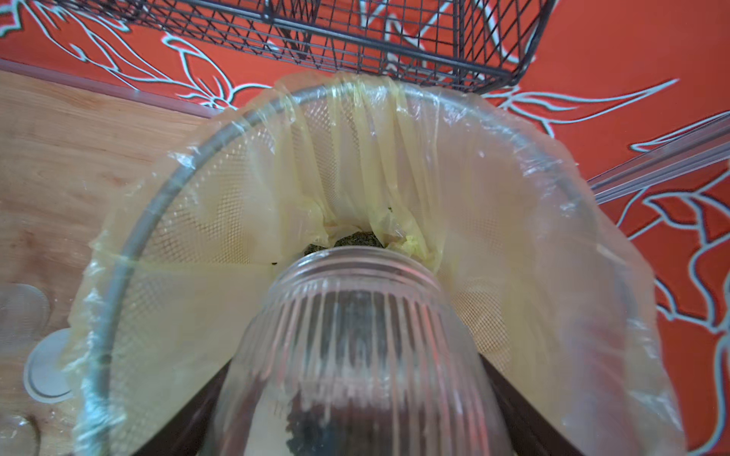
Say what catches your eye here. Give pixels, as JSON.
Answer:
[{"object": "ribbed jar", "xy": [356, 355]}]

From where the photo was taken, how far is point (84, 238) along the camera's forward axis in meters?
0.377

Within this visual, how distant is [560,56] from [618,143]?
20.0 centimetres

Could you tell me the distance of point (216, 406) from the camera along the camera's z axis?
64 mm

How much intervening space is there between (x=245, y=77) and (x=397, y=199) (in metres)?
0.336

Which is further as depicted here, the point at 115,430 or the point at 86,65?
the point at 86,65

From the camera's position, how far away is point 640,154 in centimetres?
39.0

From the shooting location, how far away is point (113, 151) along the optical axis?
417mm

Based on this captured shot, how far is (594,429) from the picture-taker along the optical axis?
10.4 cm

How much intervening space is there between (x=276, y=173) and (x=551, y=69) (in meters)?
0.334

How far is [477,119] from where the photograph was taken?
0.470 ft

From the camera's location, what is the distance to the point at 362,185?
0.223 metres

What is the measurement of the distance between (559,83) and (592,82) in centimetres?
3.4

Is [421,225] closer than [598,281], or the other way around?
[598,281]

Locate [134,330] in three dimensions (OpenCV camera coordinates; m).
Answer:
(-0.098, 0.044, 0.112)

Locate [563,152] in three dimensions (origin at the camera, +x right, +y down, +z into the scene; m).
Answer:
(0.103, -0.032, 0.127)

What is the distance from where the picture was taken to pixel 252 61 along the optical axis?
36.9cm

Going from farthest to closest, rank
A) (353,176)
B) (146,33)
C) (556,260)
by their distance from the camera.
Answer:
(146,33)
(353,176)
(556,260)
